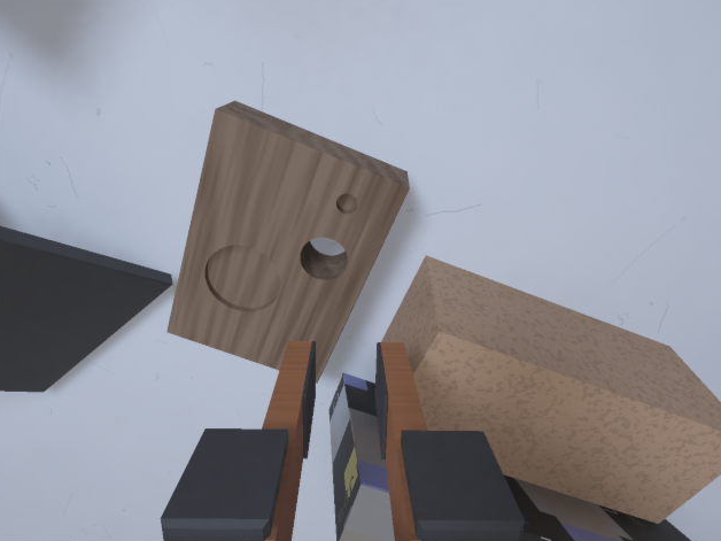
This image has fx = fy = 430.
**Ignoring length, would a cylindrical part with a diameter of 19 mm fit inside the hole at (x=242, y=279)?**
yep

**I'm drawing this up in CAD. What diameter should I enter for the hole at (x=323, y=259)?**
20 mm

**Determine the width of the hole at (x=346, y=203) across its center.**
8 mm

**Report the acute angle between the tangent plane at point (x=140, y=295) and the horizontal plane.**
38 deg

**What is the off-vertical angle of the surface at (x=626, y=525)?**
24 deg

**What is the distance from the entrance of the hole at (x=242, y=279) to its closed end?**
3 mm

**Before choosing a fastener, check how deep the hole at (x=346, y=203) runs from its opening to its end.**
5 mm

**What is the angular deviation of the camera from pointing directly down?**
29 deg

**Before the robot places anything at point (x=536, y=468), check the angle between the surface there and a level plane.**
0 deg

